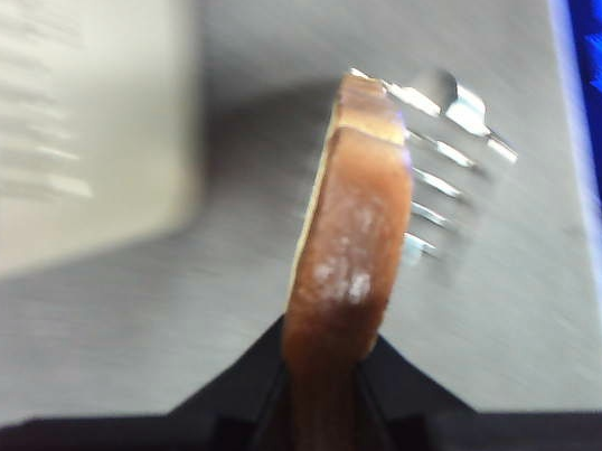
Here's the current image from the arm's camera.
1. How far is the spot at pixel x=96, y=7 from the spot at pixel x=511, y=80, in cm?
21.8
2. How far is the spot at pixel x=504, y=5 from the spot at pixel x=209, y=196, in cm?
22.5
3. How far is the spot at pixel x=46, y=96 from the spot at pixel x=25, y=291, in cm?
29.9
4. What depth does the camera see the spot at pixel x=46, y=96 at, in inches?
8.9
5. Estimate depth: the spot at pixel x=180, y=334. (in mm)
406
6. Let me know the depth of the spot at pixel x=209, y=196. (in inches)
14.6
